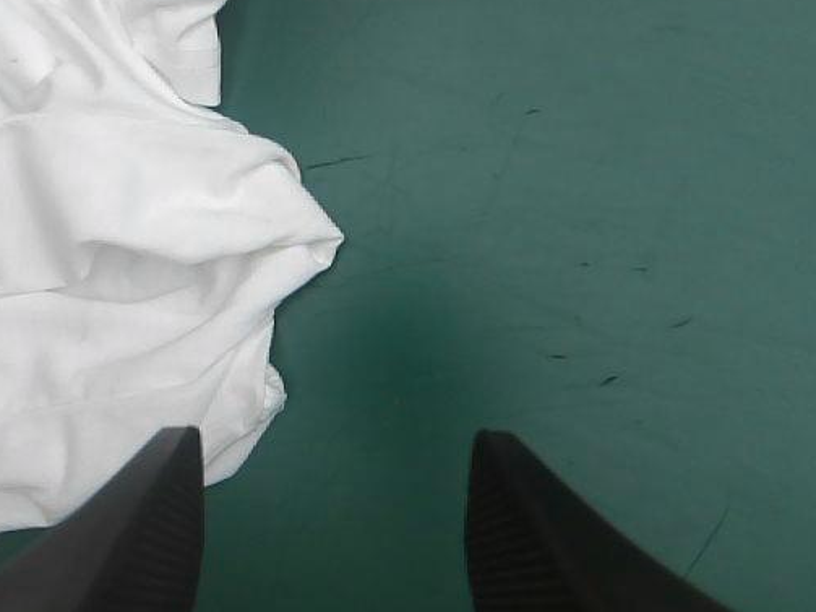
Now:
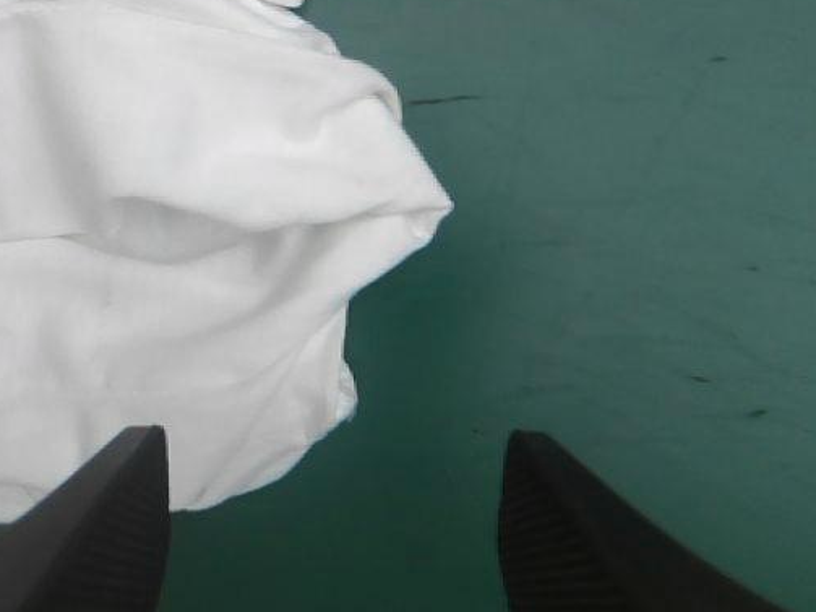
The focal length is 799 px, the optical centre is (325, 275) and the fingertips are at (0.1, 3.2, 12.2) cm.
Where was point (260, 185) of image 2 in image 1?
[191, 228]
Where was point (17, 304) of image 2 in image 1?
[17, 343]
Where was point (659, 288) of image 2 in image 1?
[514, 287]
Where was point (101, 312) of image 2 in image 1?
[80, 343]
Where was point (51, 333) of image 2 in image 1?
[43, 363]
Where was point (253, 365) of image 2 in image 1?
[196, 368]
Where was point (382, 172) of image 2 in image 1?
[285, 214]
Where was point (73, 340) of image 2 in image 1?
[60, 365]
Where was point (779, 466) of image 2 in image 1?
[635, 423]
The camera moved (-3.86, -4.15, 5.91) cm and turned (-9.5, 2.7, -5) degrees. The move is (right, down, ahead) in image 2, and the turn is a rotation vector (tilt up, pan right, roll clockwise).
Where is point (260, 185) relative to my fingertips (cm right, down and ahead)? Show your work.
Match in image 1: (191, 228)
Lens distortion: small
With the camera's turn undone = (191, 228) rotated by (9.5, -2.7, 5) degrees = (159, 78)
Shift in y = 78 − 185 = -107 px
Pixels from centre = 78 − 275 = -197 px
Depth = (focal length × move down − pixels from centre × move ahead) / shift = (799 × (-4.15) − (-197) × 5.91) / (-107) = (-3315.85 − (-1164.27)) / (-107) = -2151.58 / (-107) = 20.1 cm
Right of the camera = (x − centre x) × depth / focal length = (260 − 325) × 20.1 / 799 = -1.6 cm
Down from the camera = (y − centre y) × depth / focal length = (185 − 275) × 20.1 / 799 = -2.3 cm
Offset = (right, down, depth) − fingertips = (-1.6, -2.3, 20.1) − (0.1, 3.2, 12.2) = (-1.7, -5.5, 7.9) cm
Would closing now pinch that exact spot? no
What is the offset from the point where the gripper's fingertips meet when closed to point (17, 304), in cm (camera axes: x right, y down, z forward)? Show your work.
Match in image 1: (17, 343)
Lens distortion: small
With the camera's turn undone = (17, 343) rotated by (9.5, -2.7, 5) degrees = (-27, 181)
Shift in y = 181 − 304 = -123 px
Pixels from centre = 181 − 275 = -94 px
Depth = (focal length × move down − pixels from centre × move ahead) / shift = (799 × (-4.15) − (-94) × 5.91) / (-123) = (-3315.85 − (-555.54)) / (-123) = -2760.31 / (-123) = 22.4 cm
Right of the camera = (x − centre x) × depth / focal length = (17 − 325) × 22.4 / 799 = -8.6 cm
Down from the camera = (y − centre y) × depth / focal length = (304 − 275) × 22.4 / 799 = 0.8 cm
Offset = (right, down, depth) − fingertips = (-8.6, 0.8, 22.4) − (0.1, 3.2, 12.2) = (-8.7, -2.4, 10.2) cm
Would closing now pinch that exact spot? no
